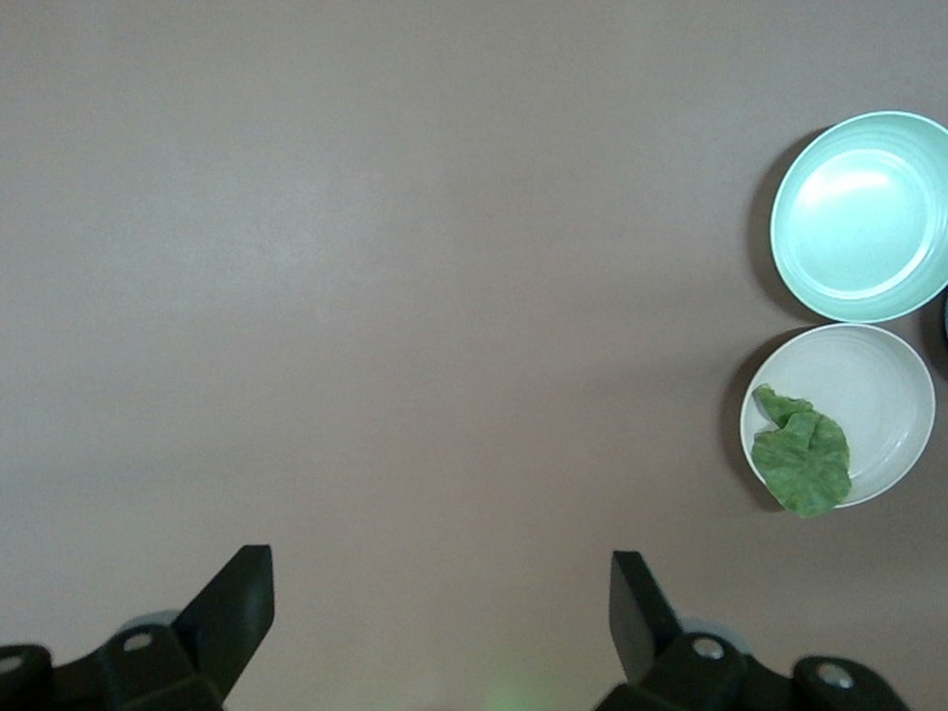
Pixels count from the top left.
<question>Which way should the camera turn, left or right, for the leaf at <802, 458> to still be visible after whatever is at the centre of the current view has left the frame?</question>
<answer>right</answer>
<question>The leaf would fall on which page of a book spread, right or left, if the image is printed mirrored?</question>
<answer>left</answer>
<question>Pulling the mint-green plate at <861, 206> to centre it in the picture: is the leading edge its right or left side?</question>
<answer>left</answer>
